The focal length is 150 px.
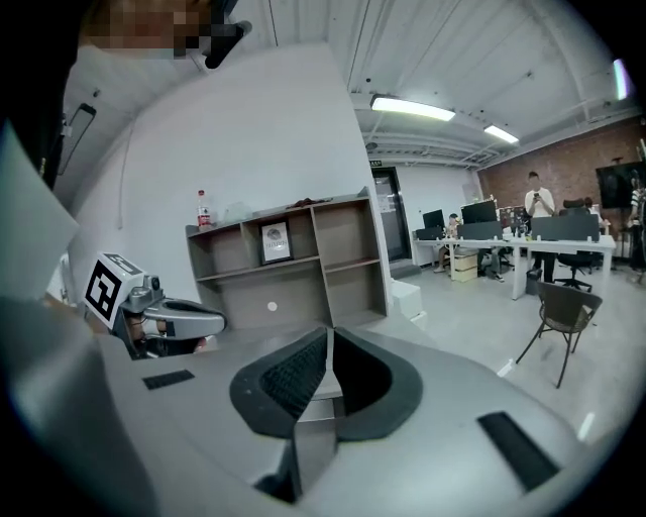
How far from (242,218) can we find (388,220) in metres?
3.692

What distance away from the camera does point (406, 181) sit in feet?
11.202

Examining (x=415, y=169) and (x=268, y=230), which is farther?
(x=415, y=169)

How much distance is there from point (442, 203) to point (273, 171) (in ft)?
14.754

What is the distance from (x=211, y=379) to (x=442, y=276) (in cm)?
379.1

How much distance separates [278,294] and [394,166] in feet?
13.416

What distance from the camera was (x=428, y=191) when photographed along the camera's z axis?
135.03 inches

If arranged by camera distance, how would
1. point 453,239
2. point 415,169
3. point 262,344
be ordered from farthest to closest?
point 415,169 > point 453,239 > point 262,344

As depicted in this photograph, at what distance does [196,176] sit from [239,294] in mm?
753

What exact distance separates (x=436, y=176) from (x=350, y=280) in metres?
4.508

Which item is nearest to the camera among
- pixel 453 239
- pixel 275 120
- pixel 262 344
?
pixel 262 344

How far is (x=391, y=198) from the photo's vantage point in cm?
359.8

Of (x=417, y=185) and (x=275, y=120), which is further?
(x=417, y=185)

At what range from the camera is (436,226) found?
2.751 m

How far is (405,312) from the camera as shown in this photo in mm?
1265

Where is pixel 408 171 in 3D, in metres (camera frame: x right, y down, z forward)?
(2.121, -2.158, 3.382)

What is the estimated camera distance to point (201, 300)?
622 millimetres

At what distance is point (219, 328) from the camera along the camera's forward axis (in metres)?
0.164

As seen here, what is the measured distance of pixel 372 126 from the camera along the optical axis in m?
1.947

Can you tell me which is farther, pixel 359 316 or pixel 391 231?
pixel 391 231

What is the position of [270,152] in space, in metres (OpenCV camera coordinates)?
(-0.305, -0.551, 0.711)

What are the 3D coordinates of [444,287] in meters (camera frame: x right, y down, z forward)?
(2.122, 0.588, 2.304)

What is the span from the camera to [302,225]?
0.754 metres
